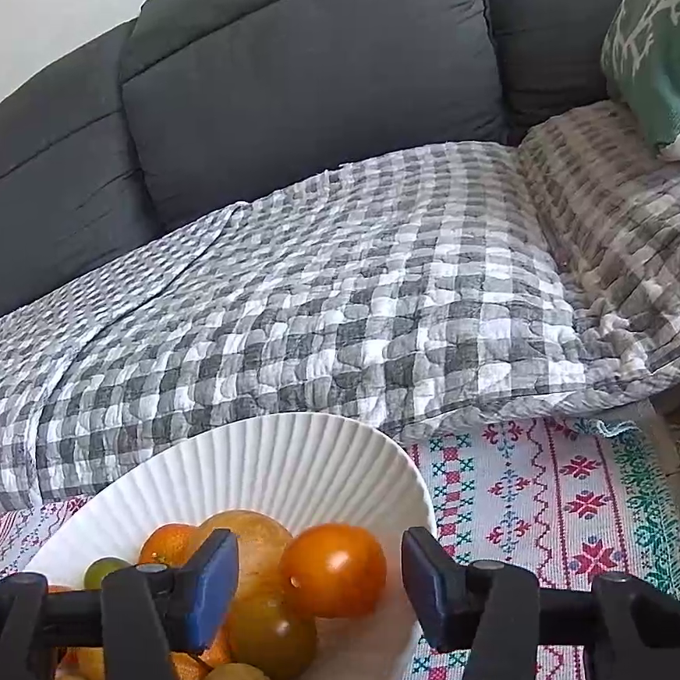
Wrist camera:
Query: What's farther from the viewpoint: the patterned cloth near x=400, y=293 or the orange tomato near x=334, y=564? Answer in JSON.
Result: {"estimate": "patterned cloth"}
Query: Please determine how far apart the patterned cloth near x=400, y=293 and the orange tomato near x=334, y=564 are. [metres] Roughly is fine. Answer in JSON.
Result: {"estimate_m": 0.18}
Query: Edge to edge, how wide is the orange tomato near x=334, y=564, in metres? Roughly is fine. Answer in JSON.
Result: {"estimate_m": 0.03}
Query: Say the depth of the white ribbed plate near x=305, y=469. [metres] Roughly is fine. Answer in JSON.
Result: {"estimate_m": 0.25}
